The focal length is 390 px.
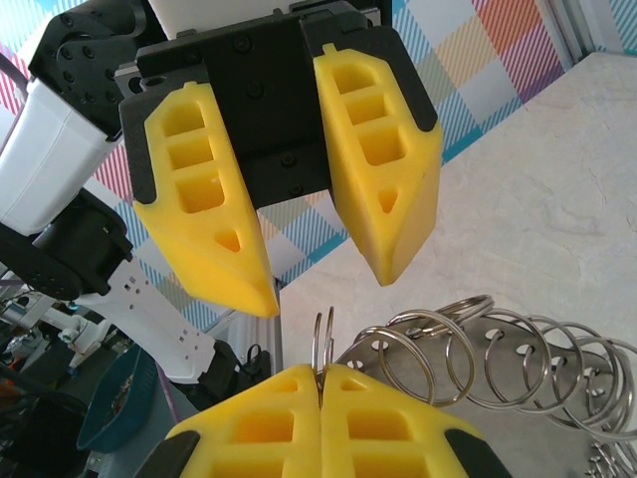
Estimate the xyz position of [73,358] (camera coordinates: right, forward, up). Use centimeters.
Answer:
(-83.7, 134.8, -40.9)

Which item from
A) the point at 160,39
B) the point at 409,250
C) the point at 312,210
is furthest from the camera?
the point at 312,210

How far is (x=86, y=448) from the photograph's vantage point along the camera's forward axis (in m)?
0.79

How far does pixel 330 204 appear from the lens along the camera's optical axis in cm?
80.3

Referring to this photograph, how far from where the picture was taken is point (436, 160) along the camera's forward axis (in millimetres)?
98

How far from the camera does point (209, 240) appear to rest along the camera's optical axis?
89 millimetres

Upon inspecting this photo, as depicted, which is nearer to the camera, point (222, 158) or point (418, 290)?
point (222, 158)

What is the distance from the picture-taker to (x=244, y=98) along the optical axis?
0.432ft

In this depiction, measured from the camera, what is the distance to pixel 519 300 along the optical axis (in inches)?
17.37

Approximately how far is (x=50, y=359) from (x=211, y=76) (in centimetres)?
155.5

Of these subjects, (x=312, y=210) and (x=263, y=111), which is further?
(x=312, y=210)

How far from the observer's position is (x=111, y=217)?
414mm

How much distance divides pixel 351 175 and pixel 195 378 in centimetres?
49.9

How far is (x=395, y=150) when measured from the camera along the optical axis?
0.339 ft

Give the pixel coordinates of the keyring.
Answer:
[479, 345]

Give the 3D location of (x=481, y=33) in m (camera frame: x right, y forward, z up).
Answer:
(0.289, 0.670, 0.358)

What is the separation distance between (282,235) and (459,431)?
30.39 inches

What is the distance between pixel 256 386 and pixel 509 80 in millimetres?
809
